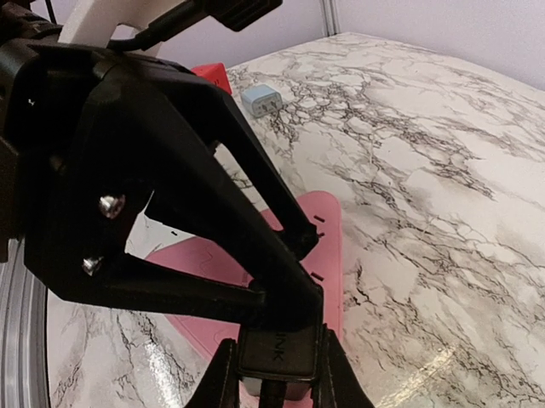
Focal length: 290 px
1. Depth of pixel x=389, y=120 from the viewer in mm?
305 millimeters
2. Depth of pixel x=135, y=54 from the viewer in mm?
83 millimeters
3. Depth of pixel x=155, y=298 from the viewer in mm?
75 millimeters
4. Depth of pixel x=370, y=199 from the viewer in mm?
227 millimeters
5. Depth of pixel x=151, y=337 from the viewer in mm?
177 millimeters
